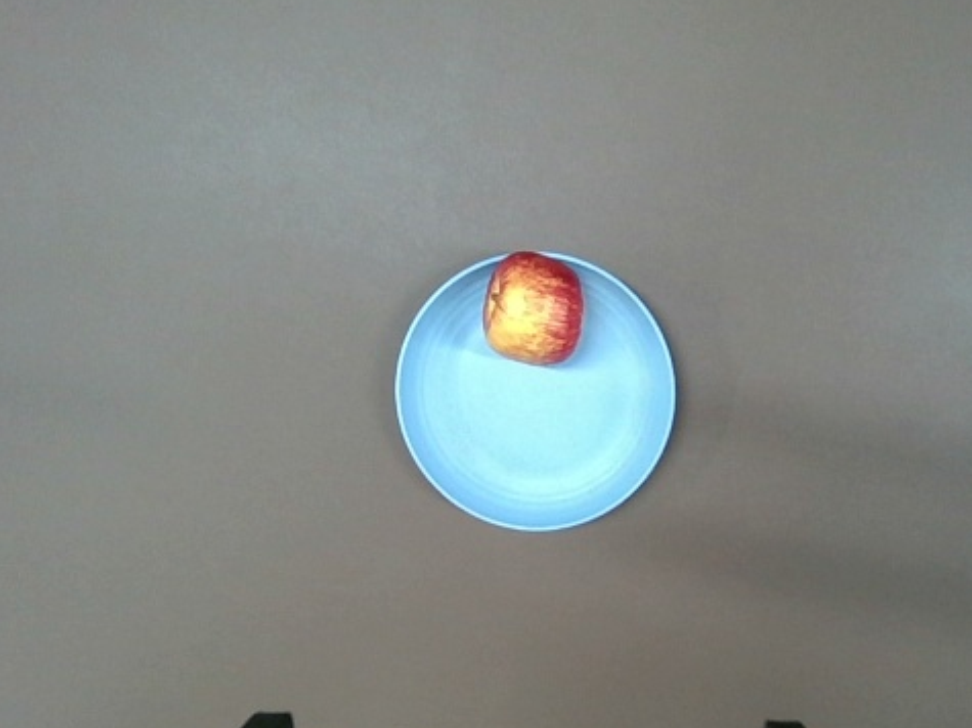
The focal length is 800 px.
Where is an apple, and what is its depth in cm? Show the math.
Pixel: (535, 303)
Endpoints: (521, 361), (547, 256)
Size in the image = √((547 - 521)² + (361 - 256)²) = 108 px
Physical size ≈ 7.2 cm
Depth = focal length · physical size / size in the image = 800 · 7.2 / 108 = 53.3 cm
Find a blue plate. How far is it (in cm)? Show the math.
Pixel: (528, 446)
Endpoints: (398, 398), (674, 387)
Size in the image = √((674 - 398)² + (398 - 387)²) = 276 px
Physical size ≈ 20.2 cm
Depth = focal length · physical size / size in the image = 800 · 20.2 / 276 = 58.6 cm
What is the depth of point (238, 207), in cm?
57.5
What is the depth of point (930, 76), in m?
0.541
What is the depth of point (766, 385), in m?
0.588
